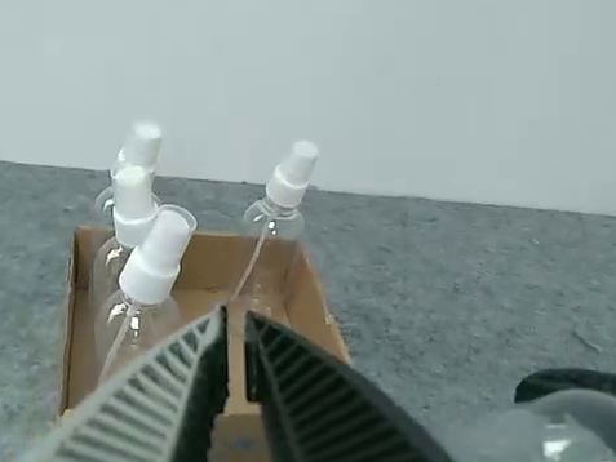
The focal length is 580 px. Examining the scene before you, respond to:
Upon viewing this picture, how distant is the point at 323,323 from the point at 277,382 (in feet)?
1.013

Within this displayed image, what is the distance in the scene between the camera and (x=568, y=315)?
1.813ft

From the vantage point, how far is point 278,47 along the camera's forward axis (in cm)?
55.1

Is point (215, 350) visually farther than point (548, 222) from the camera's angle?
No

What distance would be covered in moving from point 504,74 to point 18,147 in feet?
1.632

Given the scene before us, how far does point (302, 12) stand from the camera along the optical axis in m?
0.534

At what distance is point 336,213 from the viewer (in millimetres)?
588

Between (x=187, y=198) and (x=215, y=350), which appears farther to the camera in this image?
(x=187, y=198)

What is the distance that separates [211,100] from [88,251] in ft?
0.717

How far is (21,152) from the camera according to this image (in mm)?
581

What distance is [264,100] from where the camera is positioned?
0.584 m

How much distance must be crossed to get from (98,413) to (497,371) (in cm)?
43.8

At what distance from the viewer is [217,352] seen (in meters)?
0.111

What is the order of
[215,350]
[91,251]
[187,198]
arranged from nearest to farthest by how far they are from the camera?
[215,350]
[91,251]
[187,198]

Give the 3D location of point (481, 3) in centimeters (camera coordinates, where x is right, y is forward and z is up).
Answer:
(16.2, 55.2, 21.4)

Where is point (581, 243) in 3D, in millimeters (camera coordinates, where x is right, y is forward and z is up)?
(302, 655, -13)

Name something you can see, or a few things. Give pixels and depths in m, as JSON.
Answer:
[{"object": "pale wall", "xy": [394, 39], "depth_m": 0.562}, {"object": "box", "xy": [84, 298], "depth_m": 0.423}]

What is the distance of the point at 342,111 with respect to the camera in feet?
1.978
